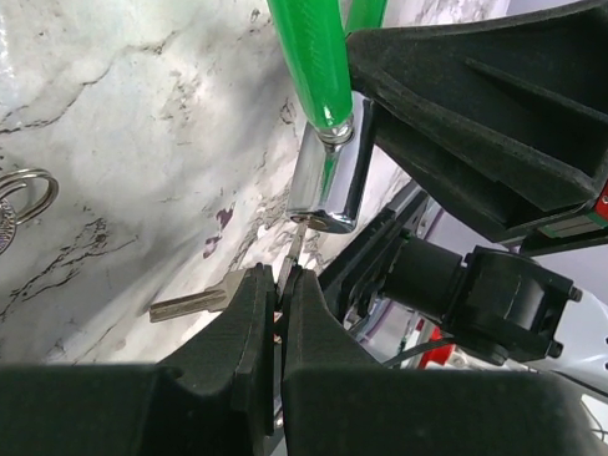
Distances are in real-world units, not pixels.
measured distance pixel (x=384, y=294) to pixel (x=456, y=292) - 66 mm.
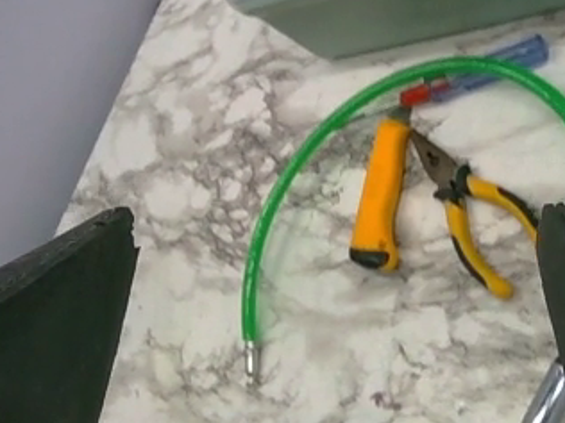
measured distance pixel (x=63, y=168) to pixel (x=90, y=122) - 72 mm.
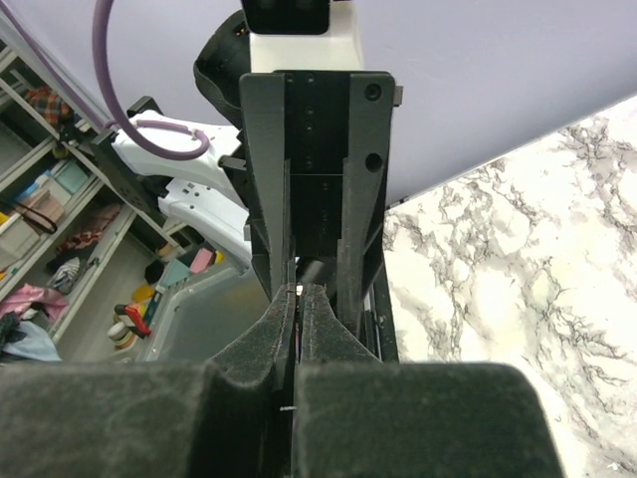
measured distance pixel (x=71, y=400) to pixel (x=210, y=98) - 300 mm.
